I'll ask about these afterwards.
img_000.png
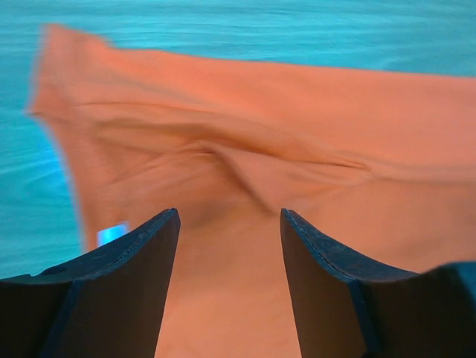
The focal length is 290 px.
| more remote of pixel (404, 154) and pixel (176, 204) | Pixel (404, 154) |
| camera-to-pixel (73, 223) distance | 20.3cm |
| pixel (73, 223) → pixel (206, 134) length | 11.3cm |
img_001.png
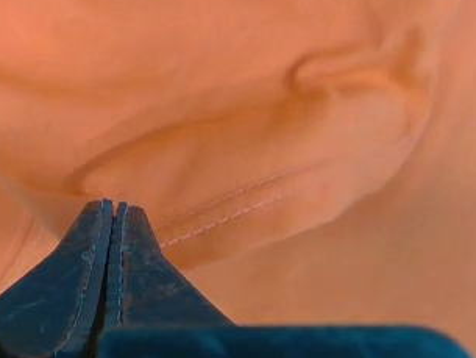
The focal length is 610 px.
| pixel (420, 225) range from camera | 26.1cm |
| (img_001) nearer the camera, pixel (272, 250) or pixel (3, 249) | Pixel (3, 249) |
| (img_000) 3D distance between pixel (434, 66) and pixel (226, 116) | 18.4cm |
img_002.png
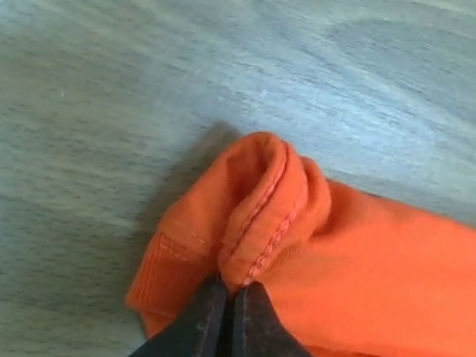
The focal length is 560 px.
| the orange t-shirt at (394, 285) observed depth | 16.4cm |
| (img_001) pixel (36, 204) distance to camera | 19.5cm |
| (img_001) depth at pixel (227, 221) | 21.5cm |
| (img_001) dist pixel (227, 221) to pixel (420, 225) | 9.0cm |
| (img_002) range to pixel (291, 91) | 15.1cm |
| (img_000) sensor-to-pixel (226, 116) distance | 19.6cm |
